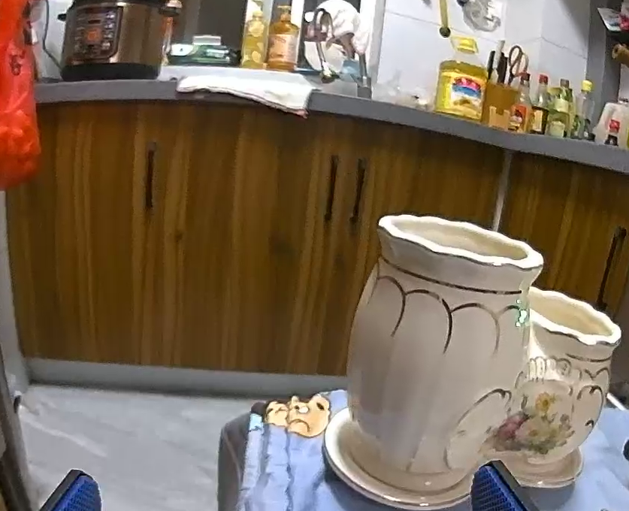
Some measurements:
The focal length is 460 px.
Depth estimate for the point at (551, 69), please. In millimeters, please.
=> Somewhere near 1330 mm.
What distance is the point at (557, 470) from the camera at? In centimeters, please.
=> About 24.4 cm from the camera.
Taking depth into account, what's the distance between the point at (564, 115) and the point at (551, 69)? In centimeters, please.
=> 18.6 cm
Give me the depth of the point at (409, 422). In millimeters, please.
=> Maybe 206 mm.
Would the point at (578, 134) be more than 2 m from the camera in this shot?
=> no
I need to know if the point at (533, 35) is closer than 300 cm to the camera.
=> yes
